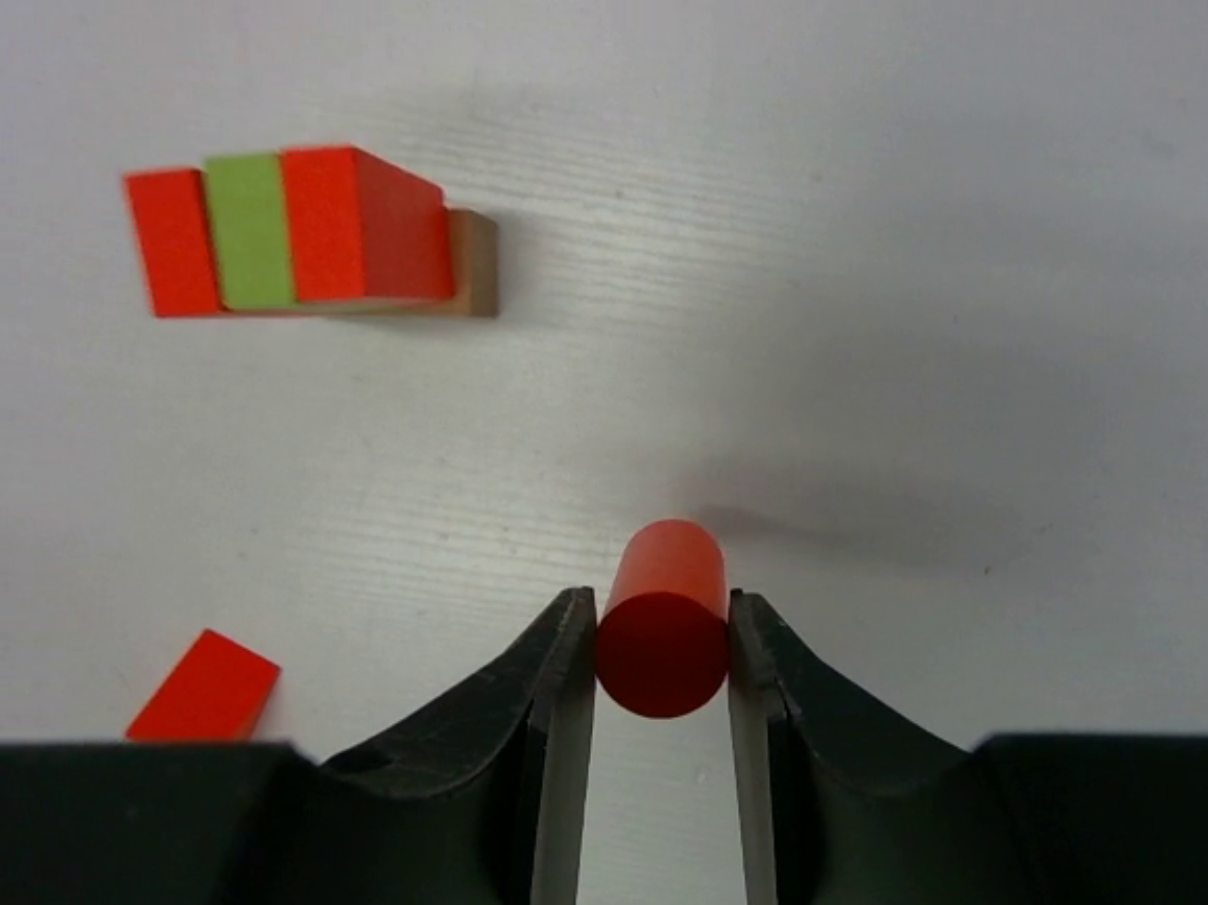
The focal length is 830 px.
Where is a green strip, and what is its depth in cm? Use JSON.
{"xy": [243, 184], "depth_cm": 13.6}
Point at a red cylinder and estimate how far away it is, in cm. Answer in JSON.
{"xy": [660, 653], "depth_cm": 14.1}
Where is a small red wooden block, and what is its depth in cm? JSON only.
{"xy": [211, 697], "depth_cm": 22.8}
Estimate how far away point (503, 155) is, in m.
0.201
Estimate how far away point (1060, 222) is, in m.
0.196
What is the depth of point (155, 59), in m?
0.201
